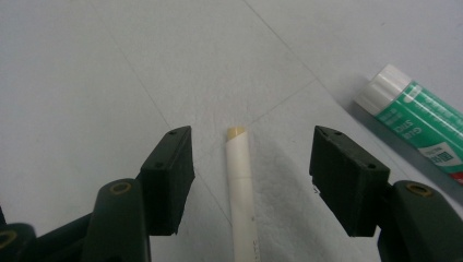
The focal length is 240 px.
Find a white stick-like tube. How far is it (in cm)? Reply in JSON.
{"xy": [240, 194], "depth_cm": 11.9}
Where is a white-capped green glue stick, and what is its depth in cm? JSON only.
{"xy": [425, 121], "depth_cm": 11.2}
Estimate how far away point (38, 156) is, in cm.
14.7
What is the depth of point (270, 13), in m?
0.164
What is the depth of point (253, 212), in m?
0.123
